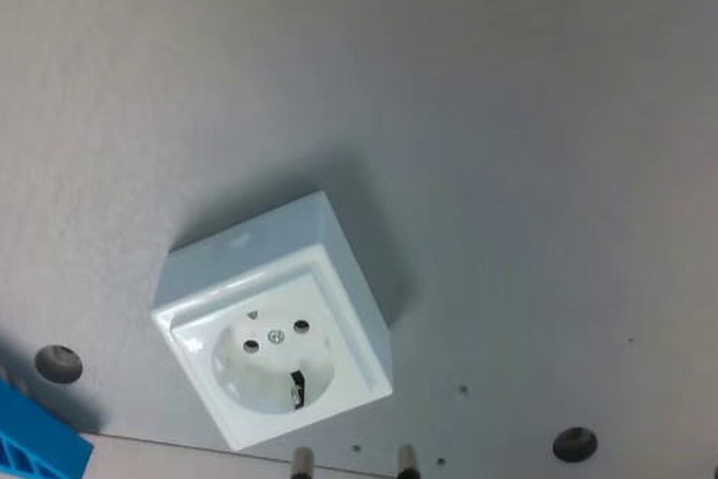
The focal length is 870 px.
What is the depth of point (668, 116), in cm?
29.8
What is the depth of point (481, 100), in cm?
29.3
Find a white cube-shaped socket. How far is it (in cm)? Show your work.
Pixel: (268, 316)
Endpoints: (231, 229), (311, 423)
Size in the image = √((311 − 231)² + (423 − 229)²) = 210 px
True size ≈ 7.3 cm
Distance = focal length × true size ÷ size in the image = 870 × 7.3 ÷ 210 = 30.2 cm
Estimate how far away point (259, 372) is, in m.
0.301
